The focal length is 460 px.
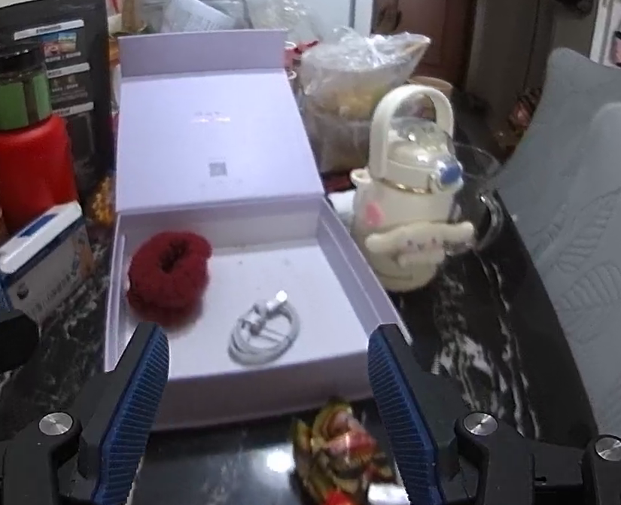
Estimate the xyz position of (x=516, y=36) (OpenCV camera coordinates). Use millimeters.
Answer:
(1531, -1510, 2858)

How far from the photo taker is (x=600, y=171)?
0.509 metres

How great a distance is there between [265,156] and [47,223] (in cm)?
24.6

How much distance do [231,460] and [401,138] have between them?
0.298 m

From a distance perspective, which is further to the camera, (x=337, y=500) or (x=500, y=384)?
(x=500, y=384)

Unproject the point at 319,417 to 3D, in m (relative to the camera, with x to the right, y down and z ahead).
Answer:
(0.008, 0.115, 0.311)

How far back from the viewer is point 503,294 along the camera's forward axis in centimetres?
47.5

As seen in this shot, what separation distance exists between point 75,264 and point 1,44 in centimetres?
27.5

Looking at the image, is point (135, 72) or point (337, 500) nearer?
point (337, 500)

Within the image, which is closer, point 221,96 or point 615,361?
point 615,361

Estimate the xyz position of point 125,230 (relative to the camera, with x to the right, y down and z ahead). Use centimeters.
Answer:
(-19.0, -2.0, 45.0)

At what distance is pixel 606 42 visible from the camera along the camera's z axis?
1511 mm

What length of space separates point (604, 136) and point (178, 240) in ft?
1.743

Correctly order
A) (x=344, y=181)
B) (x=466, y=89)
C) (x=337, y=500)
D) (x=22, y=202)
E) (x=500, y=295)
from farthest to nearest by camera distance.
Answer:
(x=466, y=89)
(x=344, y=181)
(x=500, y=295)
(x=22, y=202)
(x=337, y=500)

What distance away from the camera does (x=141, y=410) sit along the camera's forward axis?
0.092m

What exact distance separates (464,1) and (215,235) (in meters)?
3.844

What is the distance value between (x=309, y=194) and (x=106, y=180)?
0.816ft

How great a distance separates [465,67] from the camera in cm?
369.4

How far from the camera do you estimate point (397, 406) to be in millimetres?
91

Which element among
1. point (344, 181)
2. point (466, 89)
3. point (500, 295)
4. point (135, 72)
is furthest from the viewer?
point (466, 89)

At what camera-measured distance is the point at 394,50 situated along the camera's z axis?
581mm

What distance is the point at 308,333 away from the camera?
411 millimetres

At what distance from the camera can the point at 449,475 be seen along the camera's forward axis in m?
0.068
